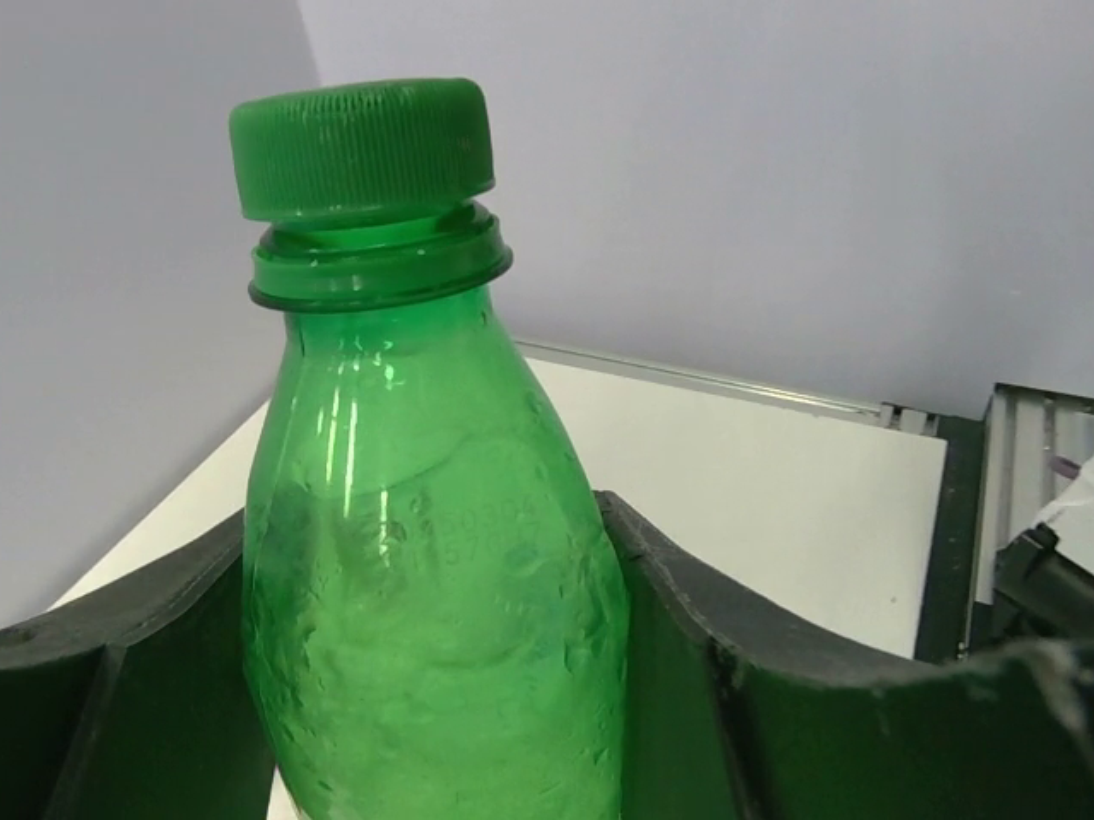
<question>A scan reads the image's pixels row by row starting from the top. Which does it reach first, the green bottle at (436, 597) or the green cap at (371, 149)?
1. the green bottle
2. the green cap</question>
<answer>2</answer>
<question>On which side should I place a label so it sits over the green cap at (371, 149), left or right?
1. right
2. left</question>
<answer>2</answer>
